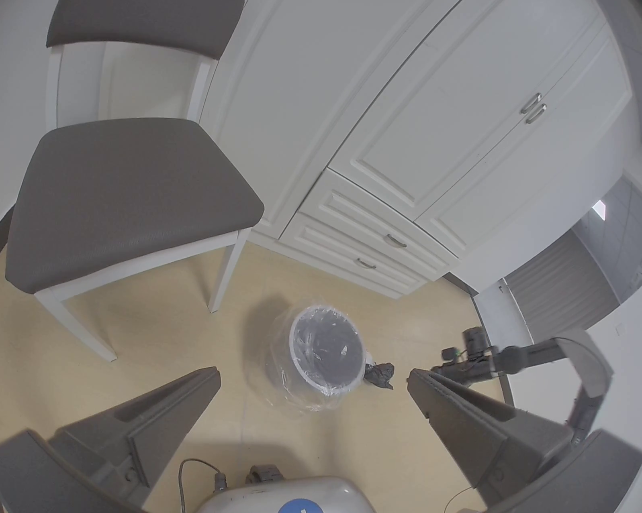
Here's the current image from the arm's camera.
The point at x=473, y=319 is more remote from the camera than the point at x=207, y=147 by 147 centimeters.
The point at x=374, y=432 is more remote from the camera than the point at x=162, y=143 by 32 centimeters.
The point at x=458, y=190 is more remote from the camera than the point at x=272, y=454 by 23 centimeters.
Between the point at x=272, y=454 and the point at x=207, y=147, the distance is 80 centimeters.
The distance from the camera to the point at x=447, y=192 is 67 centimeters.
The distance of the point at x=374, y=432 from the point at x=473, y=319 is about 185 centimeters.
